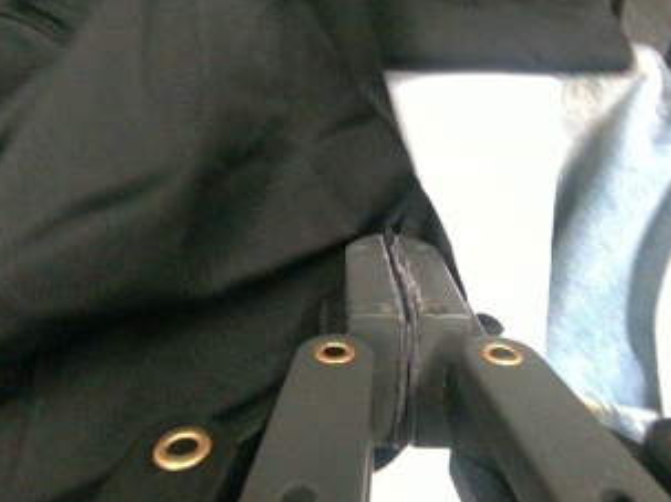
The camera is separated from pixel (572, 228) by 202 millimetres.
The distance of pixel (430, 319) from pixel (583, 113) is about 196 millimetres.
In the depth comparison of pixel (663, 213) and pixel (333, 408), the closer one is pixel (333, 408).
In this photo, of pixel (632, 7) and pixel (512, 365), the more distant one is pixel (632, 7).
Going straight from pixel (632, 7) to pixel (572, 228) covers 1037 millimetres.
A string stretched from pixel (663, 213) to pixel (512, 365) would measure 192 millimetres.
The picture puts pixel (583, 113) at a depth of 227 millimetres.
